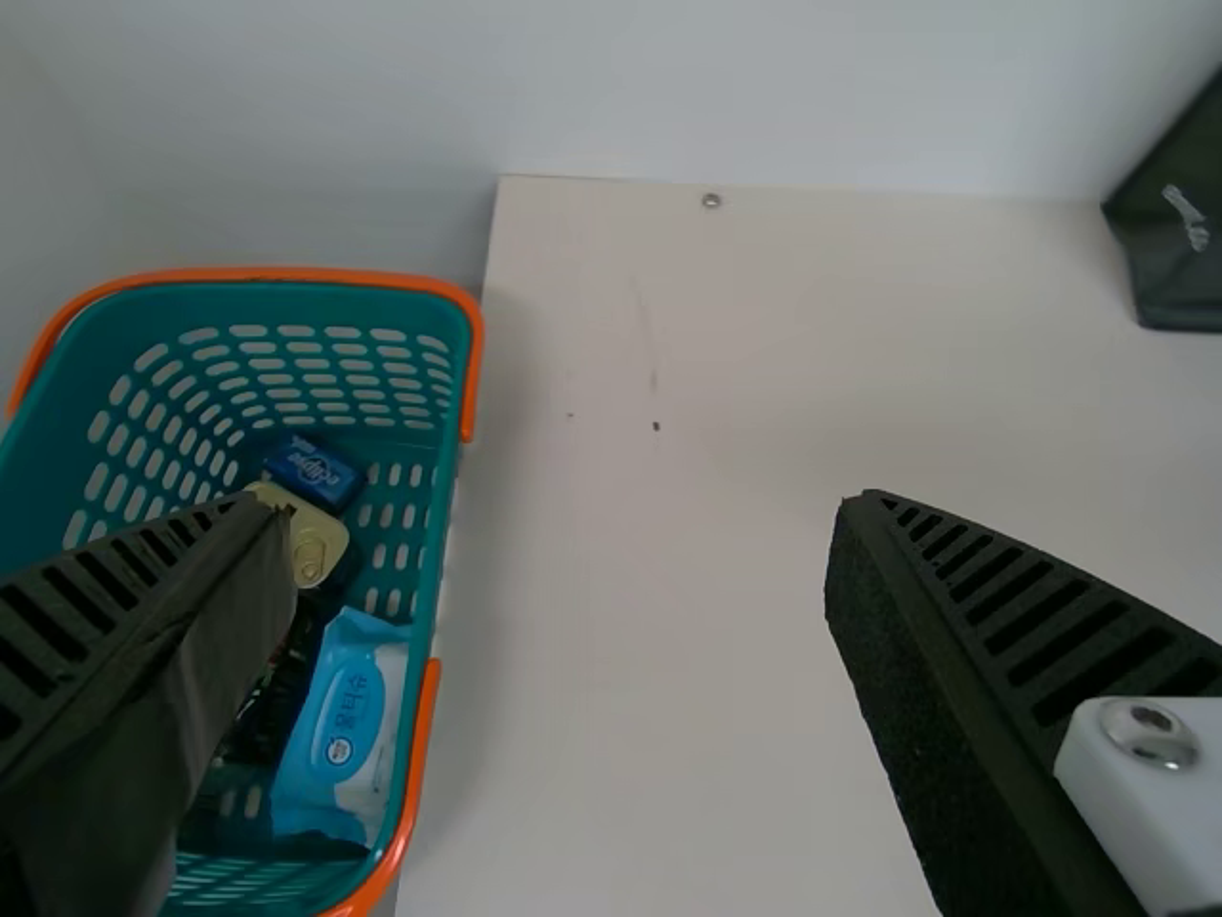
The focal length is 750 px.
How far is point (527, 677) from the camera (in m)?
0.42
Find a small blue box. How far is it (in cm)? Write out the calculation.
Pixel: (298, 467)
Edge pixels: (273, 449), (354, 496)
Span in pixels = √((354 - 273)² + (496 - 449)²) = 94 px
True span ≈ 8.1 cm
Depth = focal length × true span / span in pixels = 750 × 8.1 / 94 = 64.6 cm
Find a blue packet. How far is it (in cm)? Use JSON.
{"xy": [337, 765], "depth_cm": 47.8}
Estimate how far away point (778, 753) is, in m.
0.41
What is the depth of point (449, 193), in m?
0.61
